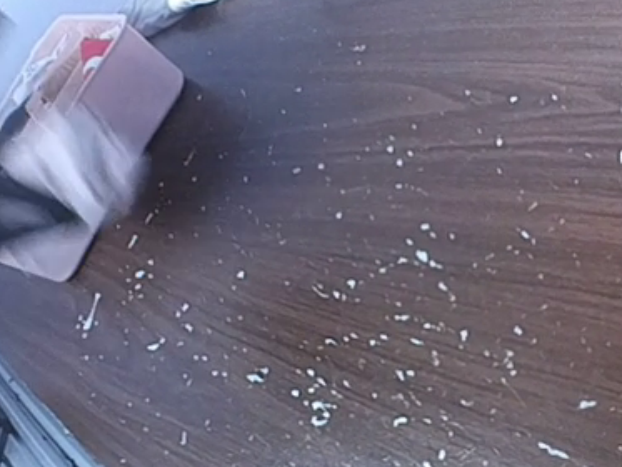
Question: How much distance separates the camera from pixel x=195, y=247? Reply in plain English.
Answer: The z-distance from the camera to pixel x=195, y=247 is 0.376 m.

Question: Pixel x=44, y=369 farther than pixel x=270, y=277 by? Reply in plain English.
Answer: Along the optical axis, pixel x=44, y=369 lies beyond pixel x=270, y=277 by 0.142 m.

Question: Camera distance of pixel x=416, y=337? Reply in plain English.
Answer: In camera coordinates, pixel x=416, y=337 has a depth of 0.243 m.

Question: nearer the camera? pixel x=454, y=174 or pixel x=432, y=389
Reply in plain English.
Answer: Between pixel x=454, y=174 and pixel x=432, y=389, the lens is nearest to pixel x=432, y=389.

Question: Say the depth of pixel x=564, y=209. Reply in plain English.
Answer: The camera sees pixel x=564, y=209 at a depth of 0.222 m.

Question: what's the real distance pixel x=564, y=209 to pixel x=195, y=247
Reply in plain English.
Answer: The segment joining pixel x=564, y=209 and pixel x=195, y=247 has a length of 0.240 m.

